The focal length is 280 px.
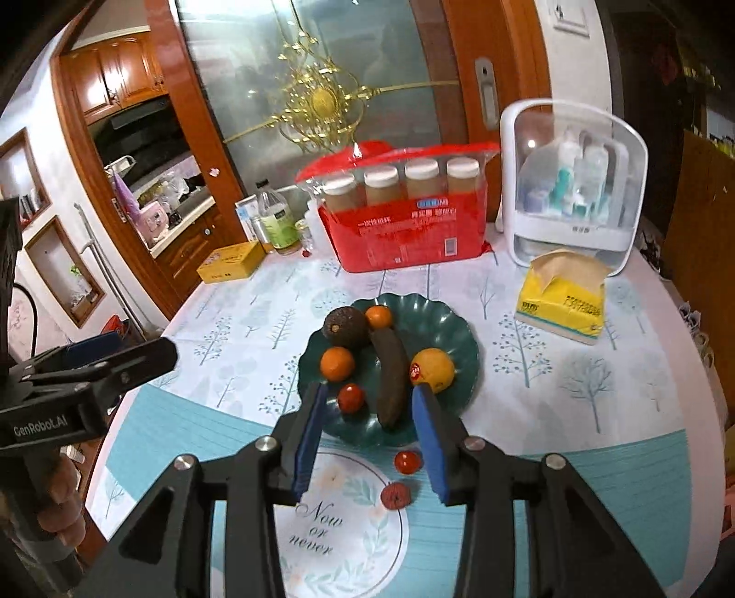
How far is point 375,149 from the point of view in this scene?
15.30 inches

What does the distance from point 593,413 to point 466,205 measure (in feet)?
1.18

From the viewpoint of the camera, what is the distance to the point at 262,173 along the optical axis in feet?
2.10

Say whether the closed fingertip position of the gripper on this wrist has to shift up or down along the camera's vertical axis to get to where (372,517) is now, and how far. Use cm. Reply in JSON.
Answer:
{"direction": "down", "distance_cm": 17.8}

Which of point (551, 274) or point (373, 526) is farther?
point (551, 274)

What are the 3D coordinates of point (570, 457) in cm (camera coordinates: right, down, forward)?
(22.8, 16.0, 22.6)

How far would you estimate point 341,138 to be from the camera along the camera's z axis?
542 mm

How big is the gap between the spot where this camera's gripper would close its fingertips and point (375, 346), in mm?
241

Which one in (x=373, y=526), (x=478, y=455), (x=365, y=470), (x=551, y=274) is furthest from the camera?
(x=551, y=274)

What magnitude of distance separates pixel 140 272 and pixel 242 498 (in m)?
1.47

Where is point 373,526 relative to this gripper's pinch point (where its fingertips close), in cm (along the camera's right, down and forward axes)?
(0.4, 18.5, 10.8)

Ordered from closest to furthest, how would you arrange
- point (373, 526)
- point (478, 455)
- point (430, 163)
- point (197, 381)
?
point (478, 455) → point (373, 526) → point (430, 163) → point (197, 381)

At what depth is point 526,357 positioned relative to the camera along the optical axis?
1.093 ft

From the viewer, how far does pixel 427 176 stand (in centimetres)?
38.8

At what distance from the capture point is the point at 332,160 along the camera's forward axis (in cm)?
40.6

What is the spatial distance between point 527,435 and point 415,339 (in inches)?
7.95

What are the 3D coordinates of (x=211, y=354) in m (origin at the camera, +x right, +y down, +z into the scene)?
(-0.303, 0.073, 0.478)

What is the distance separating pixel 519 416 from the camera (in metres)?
0.28

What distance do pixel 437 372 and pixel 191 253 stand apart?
1.60 meters

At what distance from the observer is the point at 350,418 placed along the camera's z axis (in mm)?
327

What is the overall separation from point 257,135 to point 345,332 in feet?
1.88

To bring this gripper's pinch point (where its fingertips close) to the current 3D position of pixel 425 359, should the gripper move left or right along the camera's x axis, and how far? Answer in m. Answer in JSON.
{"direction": "right", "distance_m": 0.064}

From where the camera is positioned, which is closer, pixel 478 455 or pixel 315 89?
pixel 478 455

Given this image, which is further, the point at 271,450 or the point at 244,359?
the point at 244,359

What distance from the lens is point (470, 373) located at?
0.32m

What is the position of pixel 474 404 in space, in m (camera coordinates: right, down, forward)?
(0.127, 0.106, 0.311)

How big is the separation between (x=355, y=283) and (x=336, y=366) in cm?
21.3
